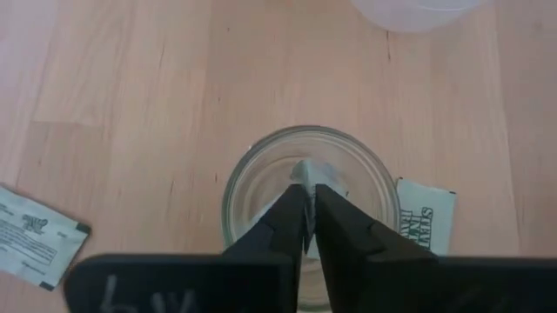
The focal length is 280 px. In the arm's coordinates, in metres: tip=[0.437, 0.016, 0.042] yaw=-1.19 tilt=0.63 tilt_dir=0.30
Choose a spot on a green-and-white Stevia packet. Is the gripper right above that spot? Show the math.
Green-and-white Stevia packet: pixel (305, 177)
Spot straight below the gripper: (292, 211)
Offset right in the image ≈ 0.000 m
Offset up in the image ≈ 0.011 m
Image right, in the arm's axes = (cos(yaw), sin(yaw)) = (cos(-1.19), sin(-1.19)) = (0.372, -0.928)
Image up, in the arm's axes = (-sin(yaw), cos(yaw)) = (0.928, 0.372)
Move = offset right × image right + offset up × image up = 0.000 × (0.372, -0.928) + 0.011 × (0.928, 0.372) = (0.010, 0.004) m
New position = tip + move = (0.437, 0.016) + (0.010, 0.004) = (0.447, 0.020) m
Distance to move = √(0.010² + 0.004²) = 0.011 m
Lined up (within 0.02 m)? 0.011 < 0.02, so yes
